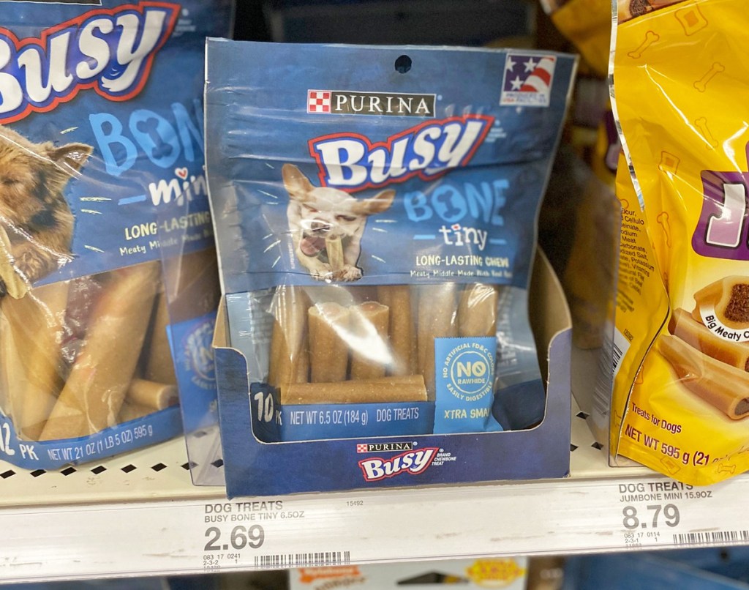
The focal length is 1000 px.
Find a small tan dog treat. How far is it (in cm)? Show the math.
Location: (105, 355)
Edge pixels: (69, 438), (146, 264)
Size in the image = sqrt((146 - 69)**2 + (438 - 264)**2) = 190 px
Physical size ~ 9.3 cm
Distance = focal length * physical size / size in the image = 1000 * 9.3 / 190 = 48.9 cm
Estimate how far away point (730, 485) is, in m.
0.478
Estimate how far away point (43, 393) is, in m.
0.483
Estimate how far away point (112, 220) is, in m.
0.480
